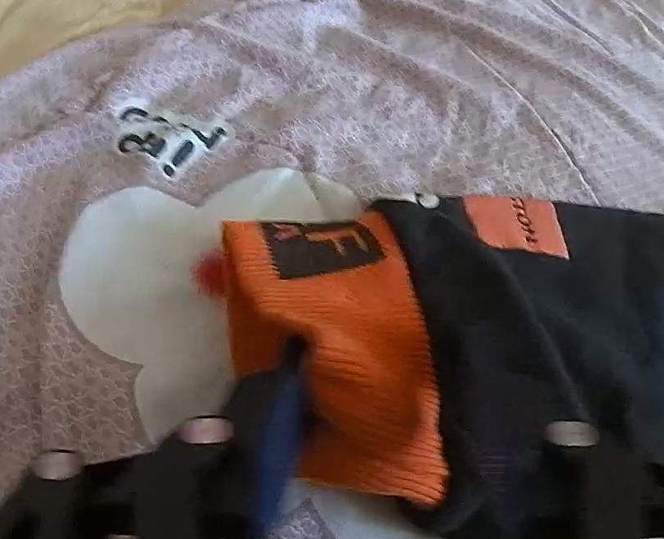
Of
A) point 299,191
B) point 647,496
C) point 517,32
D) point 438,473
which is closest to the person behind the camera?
point 647,496

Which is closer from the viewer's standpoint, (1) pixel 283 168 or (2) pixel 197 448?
(2) pixel 197 448

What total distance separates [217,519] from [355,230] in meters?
0.095

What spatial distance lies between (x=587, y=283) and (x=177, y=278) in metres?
0.135

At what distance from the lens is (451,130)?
0.653 feet

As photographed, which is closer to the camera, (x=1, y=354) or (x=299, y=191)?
(x=1, y=354)

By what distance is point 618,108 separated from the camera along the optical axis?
22.2 cm

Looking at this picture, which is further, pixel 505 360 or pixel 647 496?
pixel 505 360

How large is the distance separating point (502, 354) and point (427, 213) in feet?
0.163

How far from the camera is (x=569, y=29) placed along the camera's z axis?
0.269 m

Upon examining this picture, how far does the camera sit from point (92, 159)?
0.159 m

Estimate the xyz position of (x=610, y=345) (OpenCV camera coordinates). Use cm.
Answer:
(8.9, 2.7, 14.5)

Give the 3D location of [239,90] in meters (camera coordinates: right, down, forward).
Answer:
(-0.038, -0.070, 0.189)

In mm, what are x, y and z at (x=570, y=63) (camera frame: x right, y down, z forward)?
(132, -114, 242)

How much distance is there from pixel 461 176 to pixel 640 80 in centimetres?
16.7

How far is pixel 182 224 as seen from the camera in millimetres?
152

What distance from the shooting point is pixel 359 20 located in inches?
9.09

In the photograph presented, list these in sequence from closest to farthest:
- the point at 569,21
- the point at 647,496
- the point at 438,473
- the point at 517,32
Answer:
the point at 647,496
the point at 438,473
the point at 517,32
the point at 569,21

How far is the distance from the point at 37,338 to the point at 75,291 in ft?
0.059

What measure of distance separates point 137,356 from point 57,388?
24mm

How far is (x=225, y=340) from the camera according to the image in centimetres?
13.4

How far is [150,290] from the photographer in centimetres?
13.7

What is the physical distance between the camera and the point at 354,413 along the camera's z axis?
0.112 meters
